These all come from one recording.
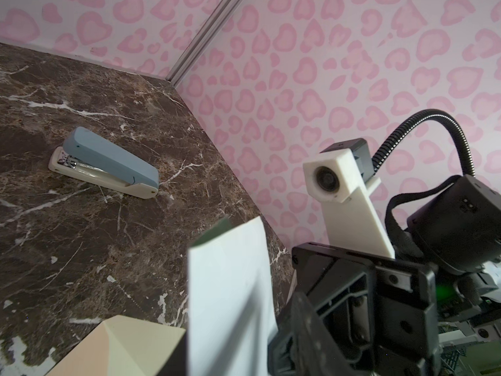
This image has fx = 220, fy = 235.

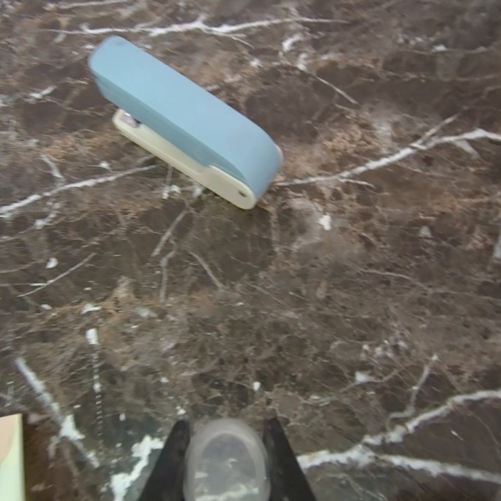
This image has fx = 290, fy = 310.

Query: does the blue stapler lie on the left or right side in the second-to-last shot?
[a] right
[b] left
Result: [b]
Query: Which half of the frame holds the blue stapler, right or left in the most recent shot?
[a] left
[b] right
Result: [a]
